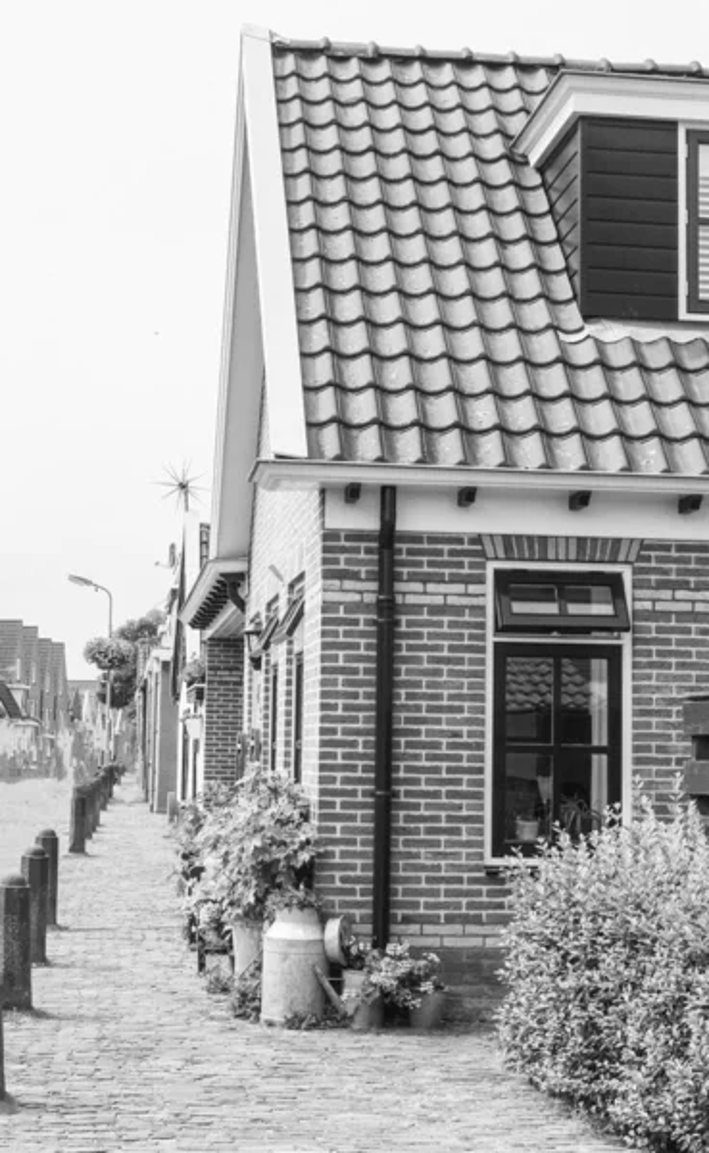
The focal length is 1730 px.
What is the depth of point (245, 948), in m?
11.047
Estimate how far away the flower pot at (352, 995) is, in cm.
997.7
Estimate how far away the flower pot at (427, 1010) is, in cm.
1007.8
